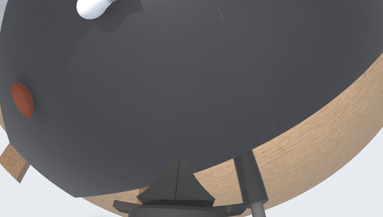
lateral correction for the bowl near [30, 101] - Left.
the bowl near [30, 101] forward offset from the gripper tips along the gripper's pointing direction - 5.2 centimeters.
